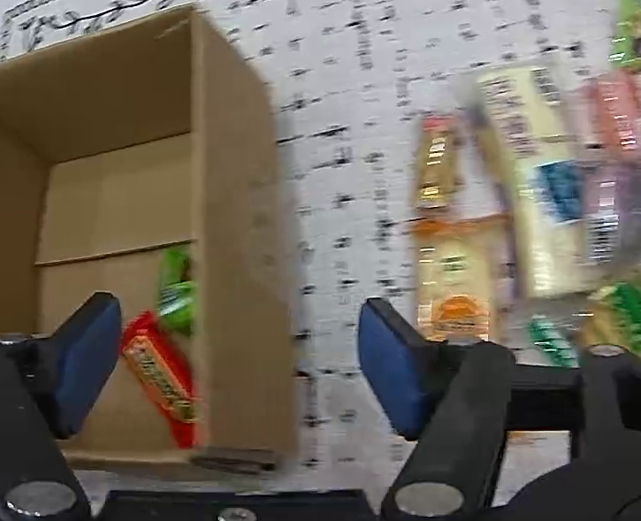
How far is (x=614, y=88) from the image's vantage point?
29.8 centimetres

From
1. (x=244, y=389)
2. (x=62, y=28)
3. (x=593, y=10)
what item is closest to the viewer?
(x=244, y=389)

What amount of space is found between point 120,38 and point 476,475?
0.296m

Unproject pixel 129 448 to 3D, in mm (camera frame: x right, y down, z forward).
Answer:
(-96, 100, 324)

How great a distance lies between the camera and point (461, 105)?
342mm

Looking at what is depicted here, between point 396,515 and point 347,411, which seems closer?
point 396,515

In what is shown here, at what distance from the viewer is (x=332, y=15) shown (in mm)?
379

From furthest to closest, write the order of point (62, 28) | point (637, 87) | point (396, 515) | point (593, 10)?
point (62, 28)
point (593, 10)
point (637, 87)
point (396, 515)

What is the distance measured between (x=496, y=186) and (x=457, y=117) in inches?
1.75

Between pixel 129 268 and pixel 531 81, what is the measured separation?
0.238 m

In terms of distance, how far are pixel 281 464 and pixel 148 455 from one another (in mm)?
98

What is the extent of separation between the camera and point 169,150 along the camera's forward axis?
1.243 ft

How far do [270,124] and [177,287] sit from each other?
0.319 ft

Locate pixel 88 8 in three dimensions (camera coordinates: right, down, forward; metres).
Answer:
(-0.168, -0.182, 0.435)

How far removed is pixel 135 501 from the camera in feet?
0.199

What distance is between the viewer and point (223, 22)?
1.336ft

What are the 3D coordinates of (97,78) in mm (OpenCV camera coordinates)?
(-119, -96, 328)

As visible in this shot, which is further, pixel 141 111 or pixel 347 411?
pixel 141 111

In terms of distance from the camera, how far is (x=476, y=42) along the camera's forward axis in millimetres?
349

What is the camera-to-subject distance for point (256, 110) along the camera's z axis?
324 mm

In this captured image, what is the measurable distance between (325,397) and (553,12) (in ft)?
0.781

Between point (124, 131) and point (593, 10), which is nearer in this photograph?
point (593, 10)

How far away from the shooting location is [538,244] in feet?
0.932
